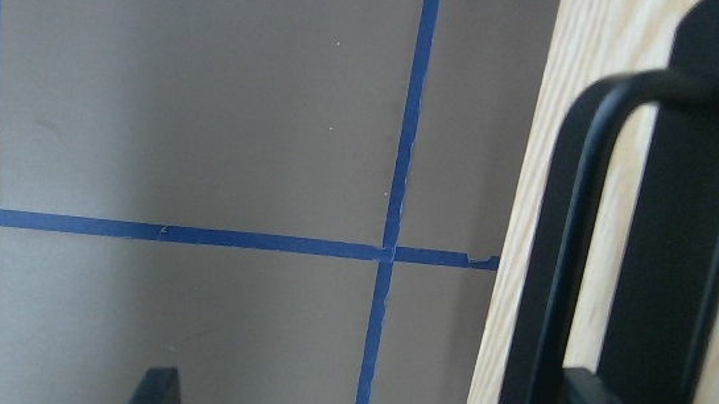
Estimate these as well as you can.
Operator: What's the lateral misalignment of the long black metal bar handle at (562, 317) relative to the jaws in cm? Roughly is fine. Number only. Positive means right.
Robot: 4
